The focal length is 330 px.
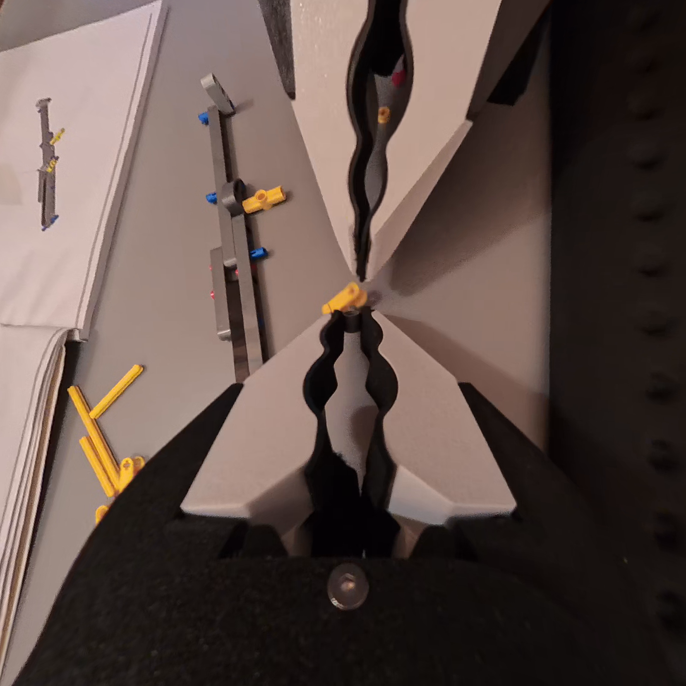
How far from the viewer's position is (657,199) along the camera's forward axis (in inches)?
4.70

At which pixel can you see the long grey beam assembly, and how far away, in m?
[231, 232], 0.191 m

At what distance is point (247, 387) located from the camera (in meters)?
0.095

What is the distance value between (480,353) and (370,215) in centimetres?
7.4

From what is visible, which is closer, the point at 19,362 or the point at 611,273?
the point at 611,273

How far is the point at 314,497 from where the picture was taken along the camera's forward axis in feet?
0.230

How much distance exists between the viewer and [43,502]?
0.618ft

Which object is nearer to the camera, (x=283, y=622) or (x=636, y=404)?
(x=283, y=622)

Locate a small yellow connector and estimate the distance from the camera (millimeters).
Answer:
[343, 299], 155 millimeters

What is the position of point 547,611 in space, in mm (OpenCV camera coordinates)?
(29, 38, 45)

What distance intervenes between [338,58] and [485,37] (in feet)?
0.139

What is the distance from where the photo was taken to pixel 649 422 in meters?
0.103

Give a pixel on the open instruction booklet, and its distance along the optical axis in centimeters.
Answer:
(42,172), 26.2 centimeters

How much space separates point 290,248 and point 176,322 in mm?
78

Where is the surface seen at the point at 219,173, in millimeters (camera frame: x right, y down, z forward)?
(-74, -101, 205)

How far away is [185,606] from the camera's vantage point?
47 millimetres

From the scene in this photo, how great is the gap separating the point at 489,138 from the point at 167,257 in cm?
19.2

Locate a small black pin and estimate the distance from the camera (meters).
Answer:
(350, 323), 0.139 meters

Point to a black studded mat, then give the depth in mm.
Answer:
[665,301], 110 mm

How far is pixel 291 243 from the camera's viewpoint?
0.186m

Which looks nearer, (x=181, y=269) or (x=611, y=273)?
(x=611, y=273)

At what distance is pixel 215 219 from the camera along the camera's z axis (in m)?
0.206
